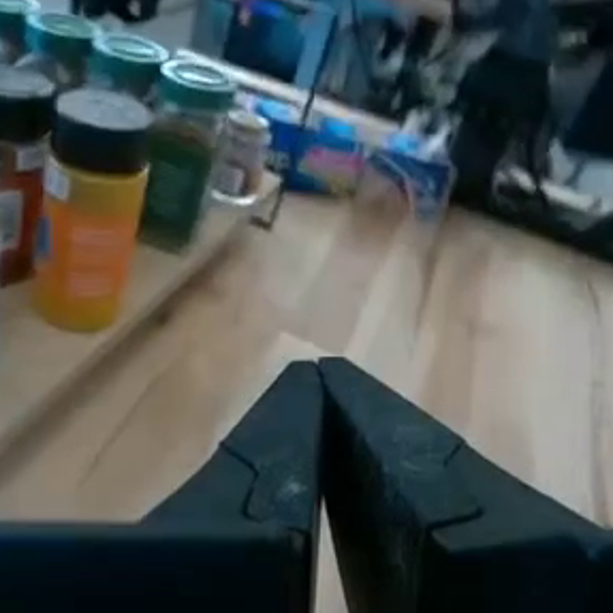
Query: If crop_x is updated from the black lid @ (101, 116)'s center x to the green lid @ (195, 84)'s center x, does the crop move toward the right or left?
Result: right
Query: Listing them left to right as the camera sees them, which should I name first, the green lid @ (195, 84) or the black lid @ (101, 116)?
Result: the black lid
